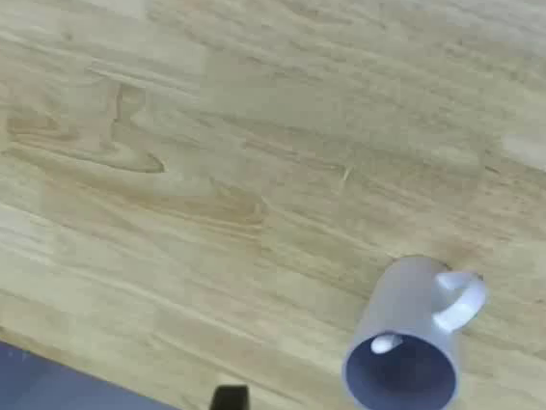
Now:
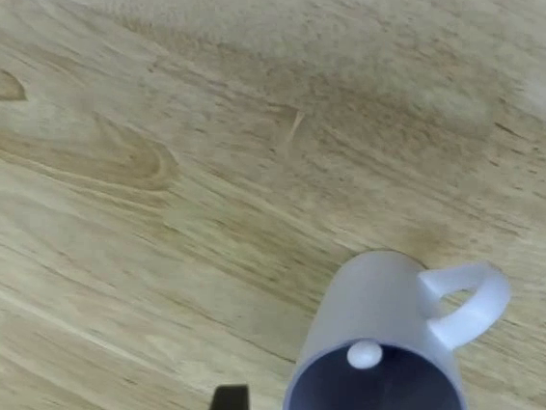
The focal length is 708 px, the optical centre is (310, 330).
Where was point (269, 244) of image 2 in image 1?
[334, 255]
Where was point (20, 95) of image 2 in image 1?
[160, 169]
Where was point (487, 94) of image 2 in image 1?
[477, 147]
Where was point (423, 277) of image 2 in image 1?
[439, 277]
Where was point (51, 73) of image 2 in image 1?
[180, 154]
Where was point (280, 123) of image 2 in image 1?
[334, 176]
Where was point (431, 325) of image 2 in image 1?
[435, 317]
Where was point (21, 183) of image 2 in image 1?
[165, 225]
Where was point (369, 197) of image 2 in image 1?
[401, 220]
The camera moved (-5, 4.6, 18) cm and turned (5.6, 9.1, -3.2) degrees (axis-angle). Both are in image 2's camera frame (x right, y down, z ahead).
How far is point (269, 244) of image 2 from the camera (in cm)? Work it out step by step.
Same point in image 1: (334, 255)
Lens distortion: small
With the camera's turn undone = (334, 255) rotated by (-5.6, -9.1, 3.2) degrees = (223, 323)
Parallax in y = 323 - 244 = 79 px
Pixels from centre = 323 - 330 = -7 px
Depth = (focal length × move down - pixels from centre × move ahead) / parallax = (708 × 4.6 - (-7) × 18) / 79 = (3256.8 - (-126)) / 79 = 3382.8 / 79 = 42.8 cm
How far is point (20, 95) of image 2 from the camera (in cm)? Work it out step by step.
Same point in image 1: (160, 169)
Lens distortion: small
With the camera's turn undone = (160, 169) rotated by (-5.6, -9.1, 3.2) degrees = (49, 223)
Parallax in y = 223 - 95 = 128 px
Pixels from centre = 223 - 330 = -107 px
Depth = (focal length × move down - pixels from centre × move ahead) / parallax = (708 × 4.6 - (-107) × 18) / 128 = (3256.8 - (-1926)) / 128 = 5182.8 / 128 = 40.5 cm
